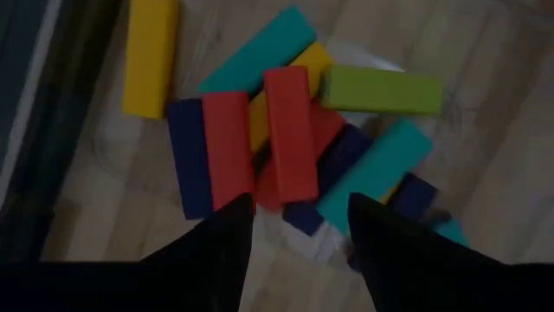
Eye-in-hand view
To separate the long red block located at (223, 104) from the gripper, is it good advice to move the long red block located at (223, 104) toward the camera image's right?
no
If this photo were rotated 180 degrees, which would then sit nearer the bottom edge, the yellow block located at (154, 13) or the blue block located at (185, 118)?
the yellow block
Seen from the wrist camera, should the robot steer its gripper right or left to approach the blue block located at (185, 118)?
left
